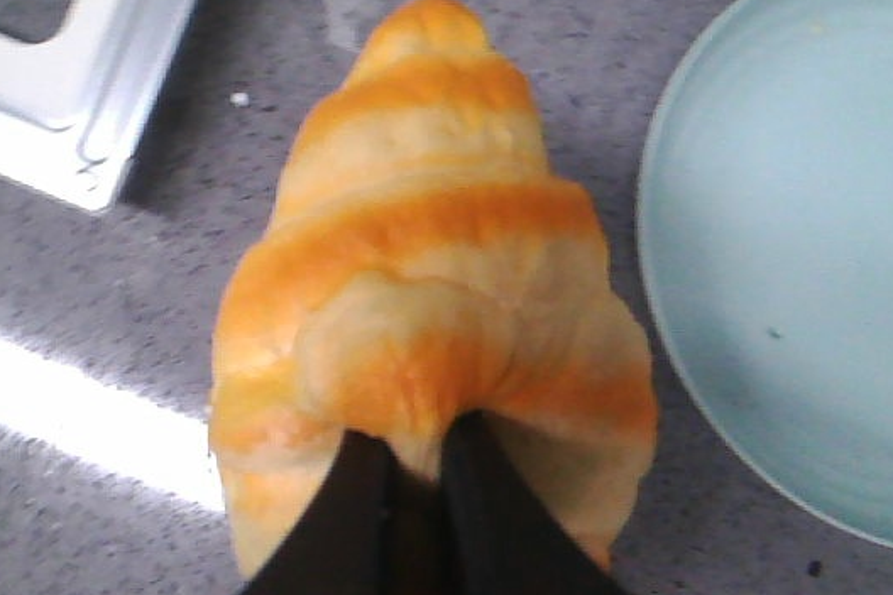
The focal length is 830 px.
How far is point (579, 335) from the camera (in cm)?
12.9
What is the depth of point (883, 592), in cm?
28.8
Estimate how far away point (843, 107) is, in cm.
30.2
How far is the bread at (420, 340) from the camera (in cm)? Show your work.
Actual size: about 6.9 cm
Opposite edges: (215, 451), (604, 242)
Apparent size = sqrt((604 - 215)^2 + (451 - 242)^2) = 442 px
Distance = focal length * actual size / apparent size = 830 * 6.9 / 442 = 13.0 cm
